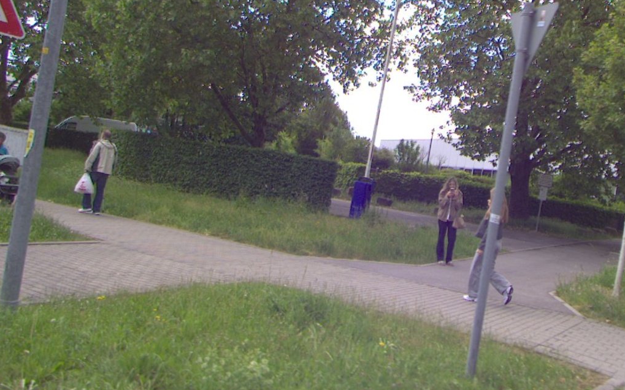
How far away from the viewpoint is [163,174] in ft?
65.7

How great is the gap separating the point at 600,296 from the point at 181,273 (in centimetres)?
630

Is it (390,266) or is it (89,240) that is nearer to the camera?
(89,240)

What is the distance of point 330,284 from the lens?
8.52 meters

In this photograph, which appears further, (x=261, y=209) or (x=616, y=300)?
(x=261, y=209)

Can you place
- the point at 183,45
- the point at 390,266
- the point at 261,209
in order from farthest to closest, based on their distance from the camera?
the point at 183,45, the point at 261,209, the point at 390,266

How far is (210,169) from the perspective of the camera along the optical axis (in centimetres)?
1918

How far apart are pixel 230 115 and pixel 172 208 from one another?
9.21m

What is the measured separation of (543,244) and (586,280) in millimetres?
7170

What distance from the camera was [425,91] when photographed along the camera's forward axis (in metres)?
24.6

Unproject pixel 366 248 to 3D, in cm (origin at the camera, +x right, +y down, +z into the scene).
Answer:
(106, 99, 1171)

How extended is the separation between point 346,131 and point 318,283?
1117 inches

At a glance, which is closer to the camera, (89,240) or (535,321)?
(535,321)

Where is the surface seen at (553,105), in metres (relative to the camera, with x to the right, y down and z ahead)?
(8.25, -2.98, 19.86)

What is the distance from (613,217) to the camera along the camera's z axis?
90.3 feet

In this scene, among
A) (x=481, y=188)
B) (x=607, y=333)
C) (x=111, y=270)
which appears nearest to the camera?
(x=607, y=333)

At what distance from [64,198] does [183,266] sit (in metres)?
8.73

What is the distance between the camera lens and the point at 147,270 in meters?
8.12

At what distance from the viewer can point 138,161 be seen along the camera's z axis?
2070 cm

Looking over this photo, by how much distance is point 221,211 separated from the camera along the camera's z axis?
14927 mm

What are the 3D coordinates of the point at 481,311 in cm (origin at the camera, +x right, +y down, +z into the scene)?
(218, 146, 758)

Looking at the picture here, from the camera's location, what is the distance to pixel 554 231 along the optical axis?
21.6m

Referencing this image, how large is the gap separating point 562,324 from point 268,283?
3.72 meters
